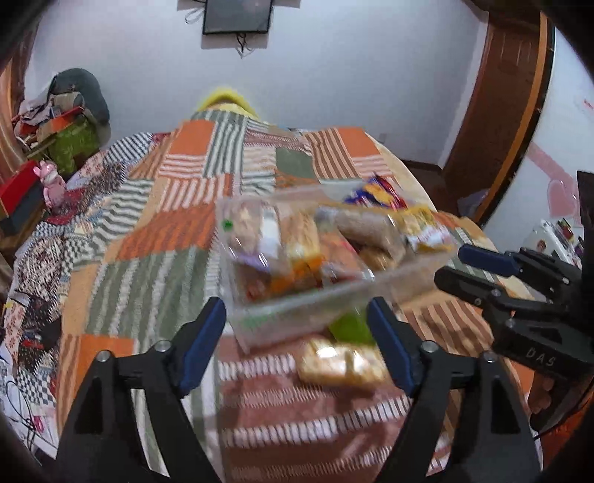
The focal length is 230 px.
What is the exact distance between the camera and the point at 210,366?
187 mm

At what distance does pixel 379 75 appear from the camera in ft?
4.25

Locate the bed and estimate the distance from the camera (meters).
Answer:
(155, 231), 0.308 meters

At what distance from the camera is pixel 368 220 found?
0.21 meters

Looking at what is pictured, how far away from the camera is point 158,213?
0.41 meters

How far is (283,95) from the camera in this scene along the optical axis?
1.31m

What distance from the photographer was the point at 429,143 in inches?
72.60

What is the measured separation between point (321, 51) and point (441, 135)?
1.47 m

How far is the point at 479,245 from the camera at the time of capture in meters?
0.33

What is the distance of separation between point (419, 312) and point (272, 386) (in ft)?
0.59

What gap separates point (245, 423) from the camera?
5.72 inches

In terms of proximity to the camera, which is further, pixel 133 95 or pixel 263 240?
pixel 133 95

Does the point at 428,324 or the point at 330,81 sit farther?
the point at 330,81

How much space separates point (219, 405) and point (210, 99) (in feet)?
5.09

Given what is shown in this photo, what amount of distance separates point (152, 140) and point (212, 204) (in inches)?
25.13

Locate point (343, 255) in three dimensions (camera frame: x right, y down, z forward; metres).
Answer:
(0.039, 0.013, 0.196)

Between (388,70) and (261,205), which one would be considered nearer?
(261,205)

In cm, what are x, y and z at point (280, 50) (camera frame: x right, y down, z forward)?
(-11.0, -119.5, 106.9)
